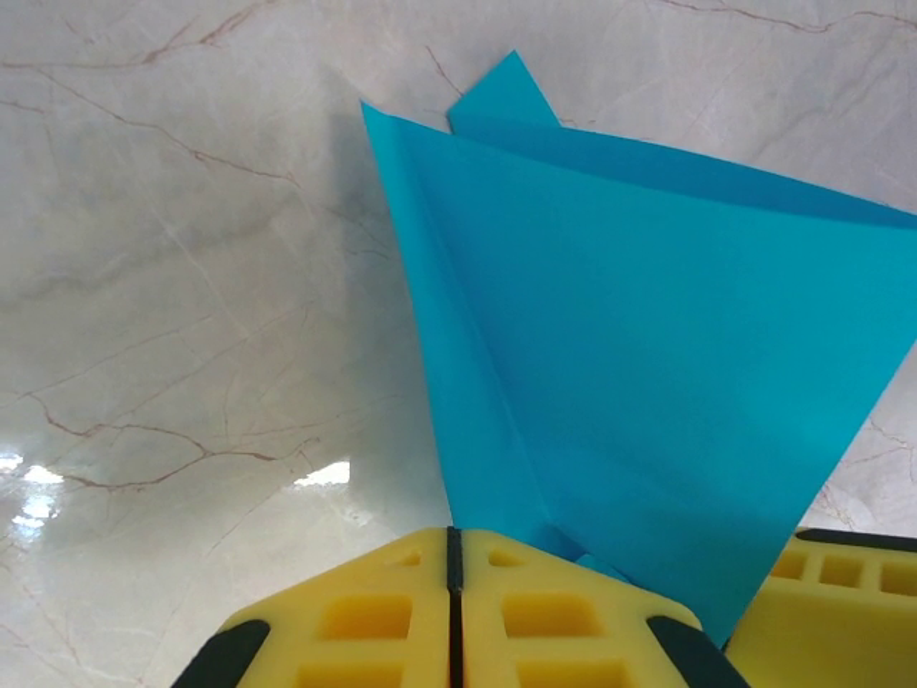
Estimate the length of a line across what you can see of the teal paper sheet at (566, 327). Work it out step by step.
Actual span ≈ 7.8 cm
Endpoints: (405, 262), (849, 442)
Span in pixels = sqrt((849 - 405)^2 + (442 - 262)^2) = 479 px
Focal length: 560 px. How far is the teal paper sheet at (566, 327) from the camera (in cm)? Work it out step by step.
Distance = focal length * actual span / span in pixels = 560 * 7.8 / 479 = 9.1 cm
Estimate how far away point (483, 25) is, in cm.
10.0
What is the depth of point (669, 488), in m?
0.108
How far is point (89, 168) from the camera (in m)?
0.082
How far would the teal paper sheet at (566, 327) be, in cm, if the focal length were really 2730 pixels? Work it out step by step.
Distance = focal length * actual span / span in pixels = 2730 * 7.8 / 479 = 44.5 cm
